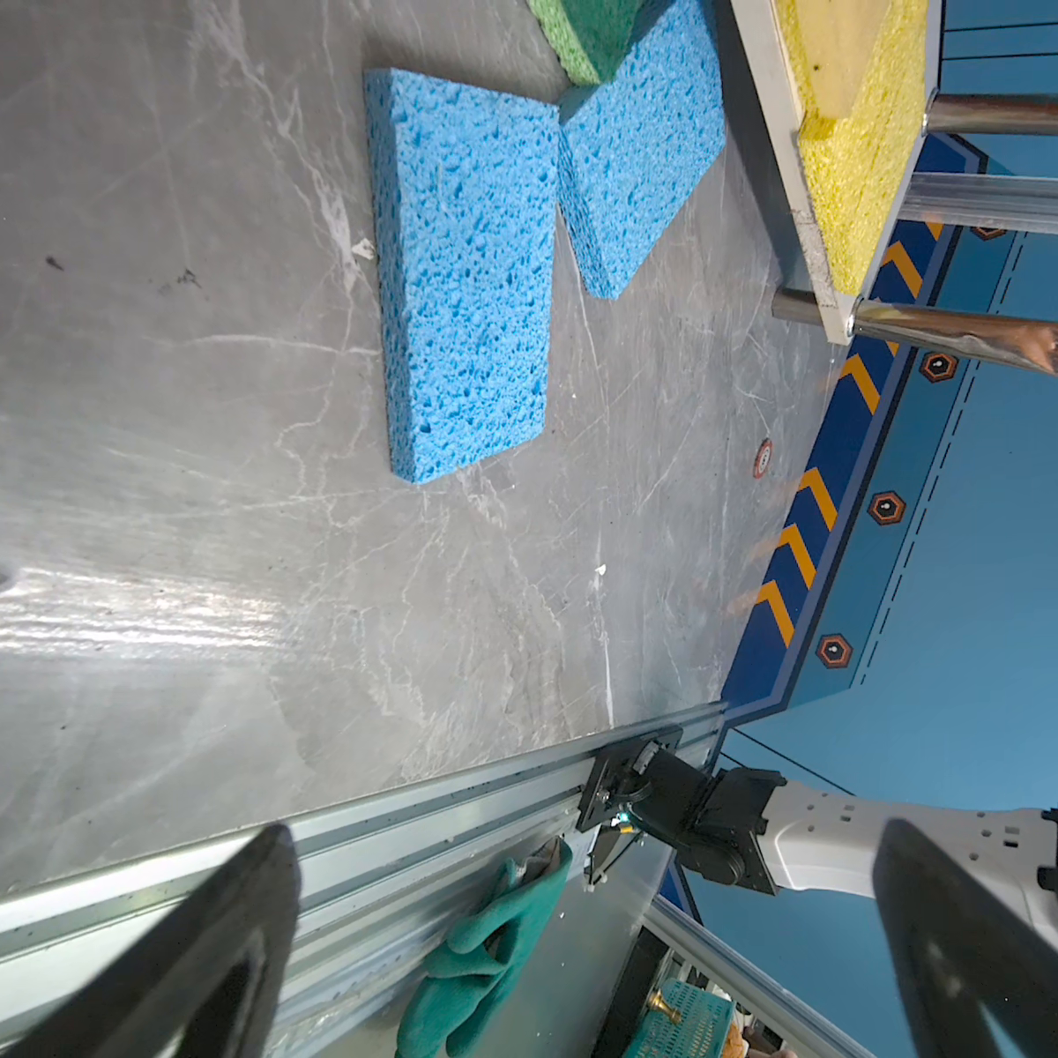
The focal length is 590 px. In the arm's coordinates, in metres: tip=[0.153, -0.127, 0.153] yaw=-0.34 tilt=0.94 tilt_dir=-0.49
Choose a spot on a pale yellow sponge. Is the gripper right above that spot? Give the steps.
Pale yellow sponge: at (853, 152)
Spot straight below the gripper: (158, 531)
Gap right in the picture ≈ 0.320 m
Gap up in the picture ≈ 0.075 m
Picture right, in the arm's axes = (cos(yaw), sin(yaw)) = (cos(-0.34), sin(-0.34)) = (0.943, -0.333)
Picture up, in the arm's axes = (-sin(yaw), cos(yaw)) = (0.333, 0.943)
Move = gap right × picture right + gap up × picture up = 0.320 × (0.943, -0.333) + 0.075 × (0.333, 0.943) = (0.327, -0.036) m
New position = tip + move = (0.153, -0.127) + (0.327, -0.036) = (0.480, -0.163) m
Length of the move = √(0.327² + (-0.036)²) = 0.329 m
Lined up (within 0.02 m)? 0.329 ≥ 0.02, so no
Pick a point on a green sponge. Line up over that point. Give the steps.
Green sponge: at (589, 41)
Spot straight below the gripper: (158, 531)
Gap right in the picture ≈ 0.178 m
Gap up in the picture ≈ 0.112 m
Picture right, in the arm's axes = (cos(yaw), sin(yaw)) = (cos(-0.34), sin(-0.34)) = (0.943, -0.333)
Picture up, in the arm's axes = (-sin(yaw), cos(yaw)) = (0.333, 0.943)
Move = gap right × picture right + gap up × picture up = 0.178 × (0.943, -0.333) + 0.112 × (0.333, 0.943) = (0.205, 0.046) m
New position = tip + move = (0.153, -0.127) + (0.205, 0.046) = (0.358, -0.081) m
Length of the move = √(0.205² + 0.046²) = 0.210 m
Lined up before moving (within 0.02 m)? 0.210 ≥ 0.02, so no
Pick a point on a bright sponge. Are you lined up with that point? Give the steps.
Bright sponge: at (460, 145)
Spot straight below the gripper: (158, 531)
Gap right in the picture ≈ 0.116 m
Gap up in the picture ≈ 0.083 m
Picture right, in the arm's axes = (cos(yaw), sin(yaw)) = (cos(-0.34), sin(-0.34)) = (0.943, -0.333)
Picture up, in the arm's axes = (-sin(yaw), cos(yaw)) = (0.333, 0.943)
Move = gap right × picture right + gap up × picture up = 0.116 × (0.943, -0.333) + 0.083 × (0.333, 0.943) = (0.137, 0.040) m
New position = tip + move = (0.153, -0.127) + (0.137, 0.040) = (0.290, -0.087) m
Length of the move = √(0.137² + 0.040²) = 0.143 m
Lined up (within 0.02 m)? 0.143 ≥ 0.02, so no
